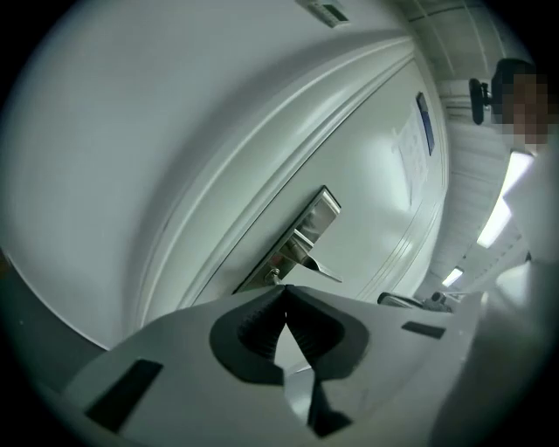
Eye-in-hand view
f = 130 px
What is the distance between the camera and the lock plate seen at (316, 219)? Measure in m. Approx. 0.254 metres
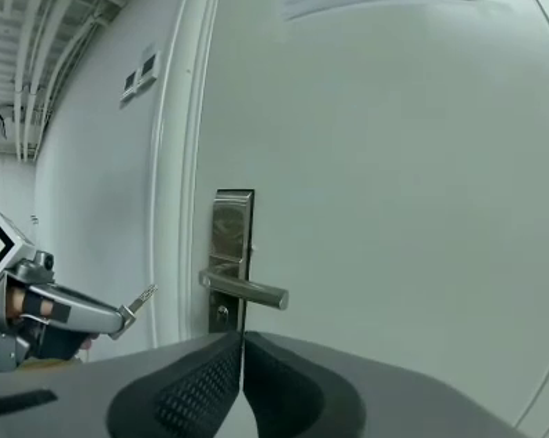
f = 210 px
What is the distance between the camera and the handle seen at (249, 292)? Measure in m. Approx. 0.240 metres
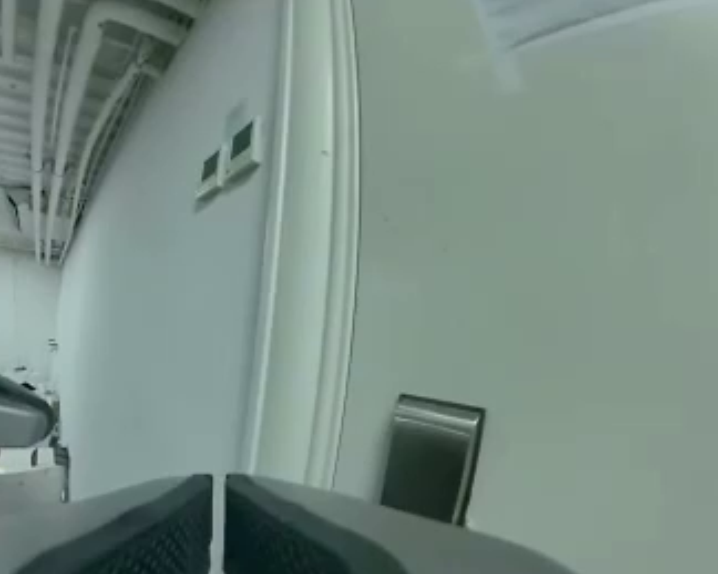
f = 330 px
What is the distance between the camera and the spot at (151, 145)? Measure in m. Approx. 1.025 metres
